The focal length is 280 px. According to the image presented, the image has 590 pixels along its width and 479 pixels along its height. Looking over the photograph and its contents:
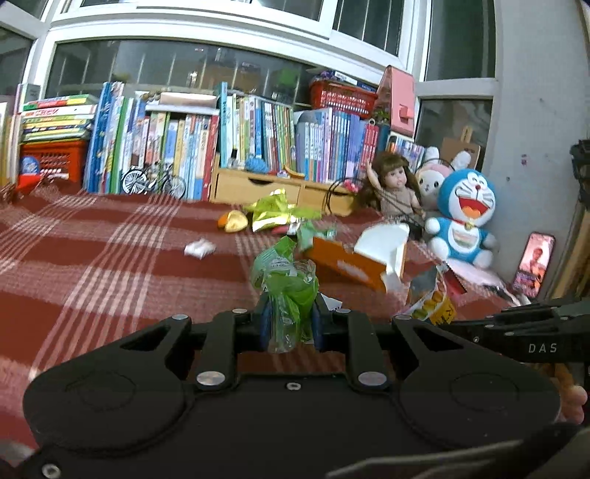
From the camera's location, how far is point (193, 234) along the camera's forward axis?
43.1 centimetres

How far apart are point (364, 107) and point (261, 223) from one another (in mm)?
557

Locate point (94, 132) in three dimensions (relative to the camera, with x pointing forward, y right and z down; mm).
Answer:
(522, -496, -251)

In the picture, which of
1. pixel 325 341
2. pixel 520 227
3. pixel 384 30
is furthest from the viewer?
pixel 384 30

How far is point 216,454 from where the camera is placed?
37mm

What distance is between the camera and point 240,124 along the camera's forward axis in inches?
28.12

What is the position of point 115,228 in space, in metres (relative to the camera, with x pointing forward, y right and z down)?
(0.374, -0.283, -0.006)

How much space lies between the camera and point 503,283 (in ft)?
1.66

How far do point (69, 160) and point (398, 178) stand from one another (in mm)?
872

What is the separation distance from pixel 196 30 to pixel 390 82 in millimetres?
667

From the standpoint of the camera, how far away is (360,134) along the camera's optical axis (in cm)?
80.4

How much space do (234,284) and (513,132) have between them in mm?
786

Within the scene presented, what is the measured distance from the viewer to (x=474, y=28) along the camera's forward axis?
0.65 metres

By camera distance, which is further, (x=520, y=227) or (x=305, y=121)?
(x=305, y=121)

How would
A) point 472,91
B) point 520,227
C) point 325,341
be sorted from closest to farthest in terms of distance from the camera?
point 325,341, point 520,227, point 472,91

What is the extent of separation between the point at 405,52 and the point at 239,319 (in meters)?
1.19

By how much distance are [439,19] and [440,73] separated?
310 millimetres

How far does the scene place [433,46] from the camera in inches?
33.55

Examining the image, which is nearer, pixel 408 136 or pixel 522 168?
pixel 522 168

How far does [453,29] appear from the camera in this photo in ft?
2.43

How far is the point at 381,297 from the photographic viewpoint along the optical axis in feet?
1.17

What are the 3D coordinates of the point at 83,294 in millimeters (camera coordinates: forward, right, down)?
(215, -213, 63)
